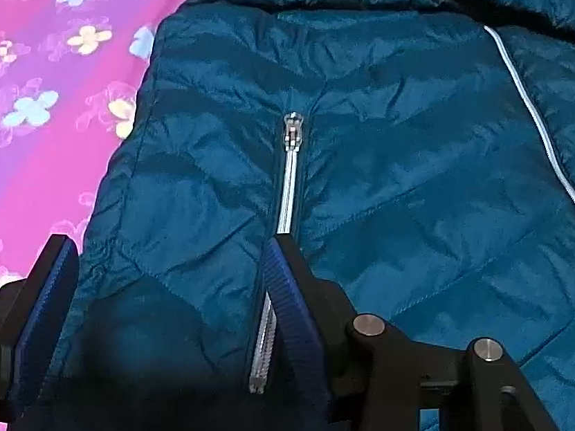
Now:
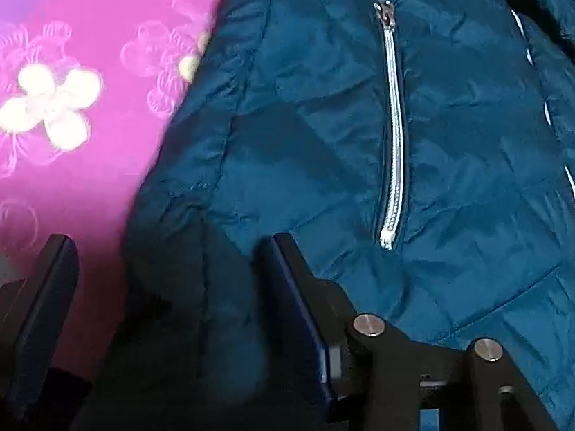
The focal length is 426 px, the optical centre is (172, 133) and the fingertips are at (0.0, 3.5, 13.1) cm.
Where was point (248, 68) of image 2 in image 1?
[108, 256]
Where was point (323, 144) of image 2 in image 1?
[189, 306]
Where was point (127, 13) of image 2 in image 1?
[43, 218]
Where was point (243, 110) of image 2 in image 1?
[103, 293]
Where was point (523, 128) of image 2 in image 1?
[480, 187]
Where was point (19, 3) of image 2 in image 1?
out of view
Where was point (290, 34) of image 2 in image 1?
[151, 210]
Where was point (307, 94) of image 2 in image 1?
[174, 261]
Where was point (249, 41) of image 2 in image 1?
[107, 231]
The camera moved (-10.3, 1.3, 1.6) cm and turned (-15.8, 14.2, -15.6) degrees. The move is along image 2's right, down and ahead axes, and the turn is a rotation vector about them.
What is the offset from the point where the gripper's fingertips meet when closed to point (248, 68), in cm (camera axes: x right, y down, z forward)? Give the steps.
In image 1: (108, 256)
Lens distortion: small
Without the rotation = (108, 256) rotated by (15.8, -14.2, 15.6) degrees = (-18, 104)
Parallax in x = -18 - 248 = -266 px
Pixels from centre = -18 - 172 = -190 px
Depth = (focal length · move right - pixels from centre · move ahead) / parallax = (426 · (-10.3) - (-190) · 1.6) / (-266) = (-4387.8 - (-304)) / (-266) = -4083.8 / (-266) = 15.4 cm
Right of the camera = (x - centre x) · depth / focal length = (248 - 172) · 15.4 / 426 = 2.7 cm
Down from the camera = (y - centre y) · depth / focal length = (68 - 133) · 15.4 / 426 = -2.3 cm
Offset = (right, down, depth) - fingertips = (2.7, -2.3, 15.4) - (0.0, 3.5, 13.1) = (2.7, -5.8, 2.3) cm
Would the fingertips close on that exact spot? no
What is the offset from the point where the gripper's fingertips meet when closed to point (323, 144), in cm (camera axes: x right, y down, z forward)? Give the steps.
In image 1: (189, 306)
Lens distortion: small
Without the rotation = (189, 306) rotated by (15.8, -14.2, 15.6) degrees = (55, 168)
Parallax in x = 55 - 323 = -268 px
Pixels from centre = 55 - 172 = -117 px
Depth = (focal length · move right - pixels from centre · move ahead) / parallax = (426 · (-10.3) - (-117) · 1.6) / (-268) = (-4387.8 - (-187.2)) / (-268) = -4200.6 / (-268) = 15.7 cm
Right of the camera ≈ 5.8 cm
Down from the camera ≈ 0.4 cm
Offset = (right, down, depth) - fingertips = (5.8, 0.4, 15.7) - (0.0, 3.5, 13.1) = (5.8, -3.1, 2.6) cm
Would the fingertips close on that exact spot? no
